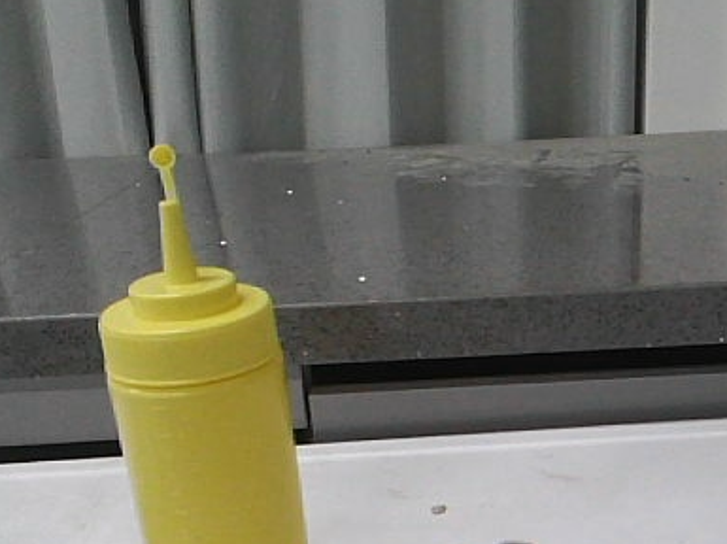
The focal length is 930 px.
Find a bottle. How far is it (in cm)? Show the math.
Location: (197, 378)
Edge pixels: (121, 442), (288, 409)
Span in pixels = √((288 - 121)² + (442 - 409)²) = 170 px
Real span ≈ 6.1 cm
Distance = focal length · real span / span in pixels = 930 · 6.1 / 170 = 33.4 cm
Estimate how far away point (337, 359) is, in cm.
57.9
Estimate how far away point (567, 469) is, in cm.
56.3
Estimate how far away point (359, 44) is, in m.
1.14
